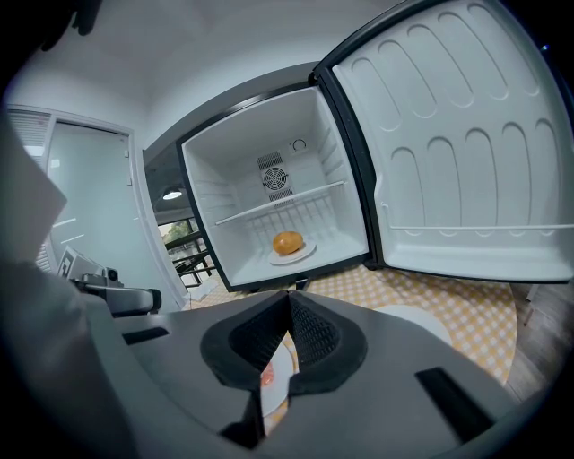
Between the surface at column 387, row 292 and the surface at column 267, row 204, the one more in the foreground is the surface at column 387, row 292.
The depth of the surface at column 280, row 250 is thirty-nine centimetres.
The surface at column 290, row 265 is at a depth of thirty-six centimetres.
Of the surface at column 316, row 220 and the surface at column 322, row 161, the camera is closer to the surface at column 322, row 161.
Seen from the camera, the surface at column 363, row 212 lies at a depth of twenty-eight centimetres.
